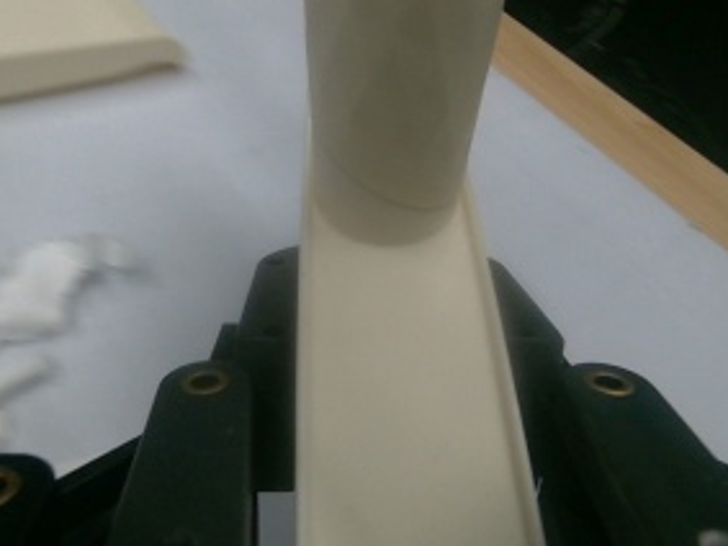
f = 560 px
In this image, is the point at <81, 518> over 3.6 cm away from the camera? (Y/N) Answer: Y.
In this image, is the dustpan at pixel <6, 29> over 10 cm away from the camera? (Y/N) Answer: Y.
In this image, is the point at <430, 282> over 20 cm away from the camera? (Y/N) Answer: N.
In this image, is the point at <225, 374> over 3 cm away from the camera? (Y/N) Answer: Y.
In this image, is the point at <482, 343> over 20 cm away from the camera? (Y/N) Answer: N.
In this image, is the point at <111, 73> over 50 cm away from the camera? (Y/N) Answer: N.
